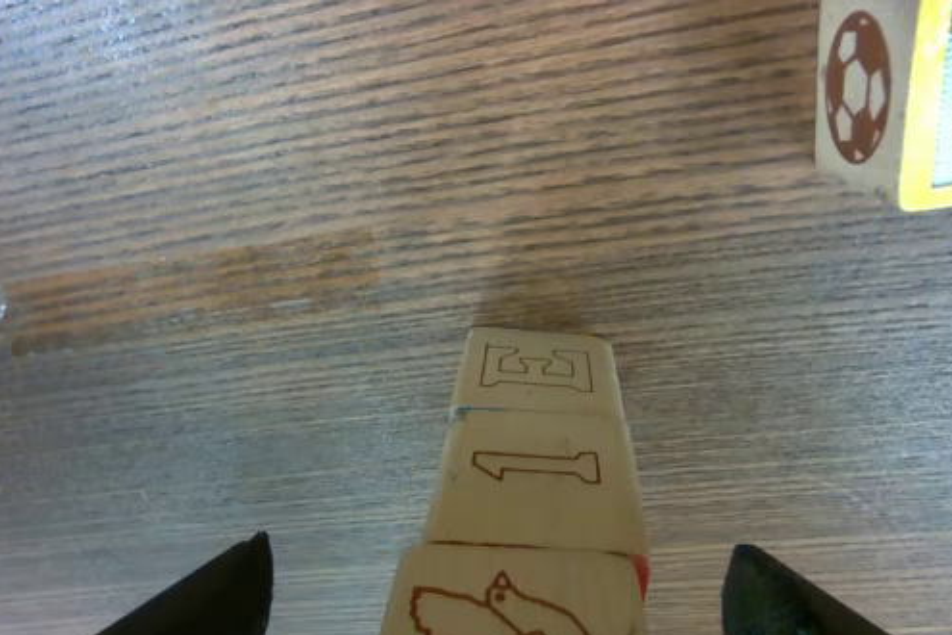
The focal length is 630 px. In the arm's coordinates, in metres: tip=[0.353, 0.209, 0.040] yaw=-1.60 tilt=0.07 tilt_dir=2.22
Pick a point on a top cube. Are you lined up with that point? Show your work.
Top cube: pixel (531, 372)
Going straight down, the gripper lands at: (511, 396)
Gap right in the picture ≈ 0.005 m
Gap up in the picture ≈ 0.016 m
Picture right, in the arm's axes = (cos(yaw), sin(yaw)) = (cos(-1.60), sin(-1.60)) = (-0.029, -1.000)
Picture up, in the arm's axes = (-sin(yaw), cos(yaw)) = (1.000, -0.029)
Move = gap right × picture right + gap up × picture up = 0.005 × (-0.029, -1.000) + 0.016 × (1.000, -0.029) = (0.016, -0.005) m
Target = tip + move = (0.353, 0.209) + (0.016, -0.005) = (0.369, 0.204) m
Distance to move = √(0.016² + (-0.005)²) = 0.017 m
Lined up (within 0.02 m)? 0.017 < 0.02, so yes
